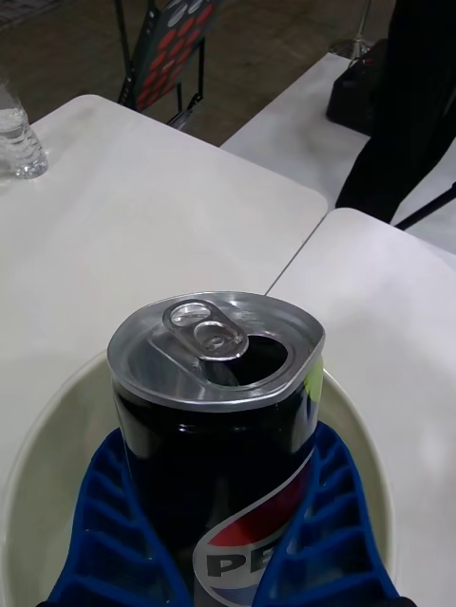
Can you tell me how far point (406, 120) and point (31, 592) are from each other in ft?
4.26

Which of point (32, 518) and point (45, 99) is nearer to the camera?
point (32, 518)

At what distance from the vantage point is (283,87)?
2.49 metres

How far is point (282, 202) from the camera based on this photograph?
64.3cm

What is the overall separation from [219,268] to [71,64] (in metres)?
2.70

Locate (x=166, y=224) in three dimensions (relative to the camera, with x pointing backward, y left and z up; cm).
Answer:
(-60.8, 9.7, 13.3)

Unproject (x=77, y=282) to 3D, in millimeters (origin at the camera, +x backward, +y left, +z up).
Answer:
(-542, 217, 34)

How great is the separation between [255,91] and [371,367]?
2.49m

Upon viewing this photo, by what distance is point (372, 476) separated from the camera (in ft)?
0.70

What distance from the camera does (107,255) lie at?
0.57 m

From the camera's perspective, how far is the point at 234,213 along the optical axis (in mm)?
625

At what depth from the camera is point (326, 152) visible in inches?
84.49

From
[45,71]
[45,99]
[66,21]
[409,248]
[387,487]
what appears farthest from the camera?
[66,21]

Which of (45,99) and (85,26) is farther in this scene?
(85,26)

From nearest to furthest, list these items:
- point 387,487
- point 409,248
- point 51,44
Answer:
point 387,487
point 409,248
point 51,44

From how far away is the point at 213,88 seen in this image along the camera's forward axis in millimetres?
2485

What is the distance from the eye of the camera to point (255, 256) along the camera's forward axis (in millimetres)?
576

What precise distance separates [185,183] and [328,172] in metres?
1.61

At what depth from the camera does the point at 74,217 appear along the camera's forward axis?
611 mm

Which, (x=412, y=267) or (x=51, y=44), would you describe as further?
(x=51, y=44)

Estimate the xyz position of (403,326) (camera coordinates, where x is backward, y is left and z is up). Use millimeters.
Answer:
(-514, -244, -29)

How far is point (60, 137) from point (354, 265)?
23.90 inches

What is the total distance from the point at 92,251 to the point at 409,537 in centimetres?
54.4
